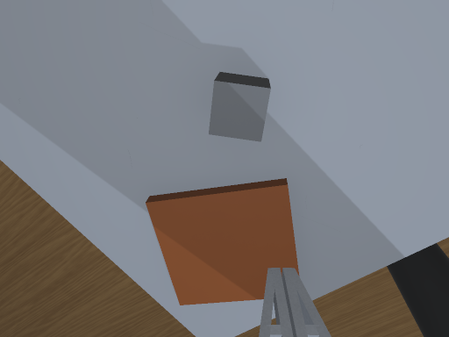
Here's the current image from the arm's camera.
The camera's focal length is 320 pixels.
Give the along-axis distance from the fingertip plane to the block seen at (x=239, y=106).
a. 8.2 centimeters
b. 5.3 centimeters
a.
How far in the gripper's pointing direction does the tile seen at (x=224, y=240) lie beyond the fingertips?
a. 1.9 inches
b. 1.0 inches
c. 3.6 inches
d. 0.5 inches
c.
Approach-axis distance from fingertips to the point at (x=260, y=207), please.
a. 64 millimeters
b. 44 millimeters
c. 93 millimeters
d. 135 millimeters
c.
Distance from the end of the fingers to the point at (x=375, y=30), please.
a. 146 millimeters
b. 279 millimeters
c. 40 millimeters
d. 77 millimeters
a.
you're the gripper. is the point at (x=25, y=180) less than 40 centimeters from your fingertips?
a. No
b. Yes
b.
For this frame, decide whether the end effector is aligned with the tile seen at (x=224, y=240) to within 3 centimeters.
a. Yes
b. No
b.
